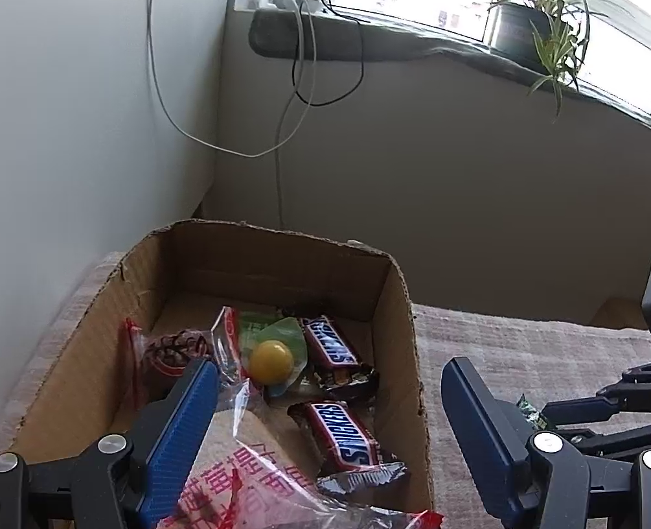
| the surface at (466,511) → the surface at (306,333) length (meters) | 0.150 |
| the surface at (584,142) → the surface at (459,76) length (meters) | 0.285 |
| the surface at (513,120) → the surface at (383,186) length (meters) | 0.262 |
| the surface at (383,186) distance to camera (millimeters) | 687 |
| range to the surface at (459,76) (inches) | 22.4 |
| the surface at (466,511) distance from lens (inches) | 7.4 |
